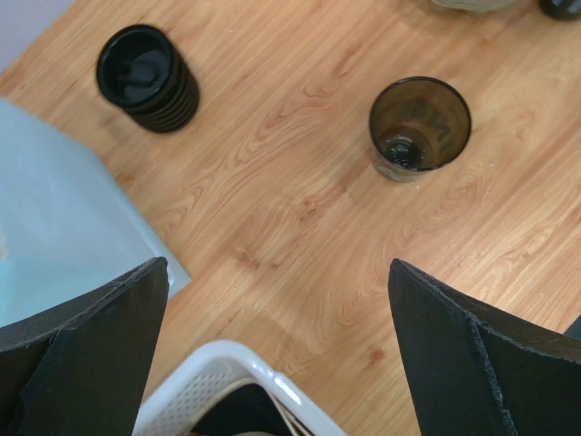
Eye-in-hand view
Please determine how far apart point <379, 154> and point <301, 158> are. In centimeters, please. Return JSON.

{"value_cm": 11.6}

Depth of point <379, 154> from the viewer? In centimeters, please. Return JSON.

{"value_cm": 36.1}

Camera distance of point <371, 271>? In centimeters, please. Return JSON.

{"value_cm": 42.3}

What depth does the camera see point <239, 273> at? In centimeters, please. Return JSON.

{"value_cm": 43.6}

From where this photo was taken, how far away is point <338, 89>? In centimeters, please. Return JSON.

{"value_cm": 46.4}

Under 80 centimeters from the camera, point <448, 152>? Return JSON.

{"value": true}

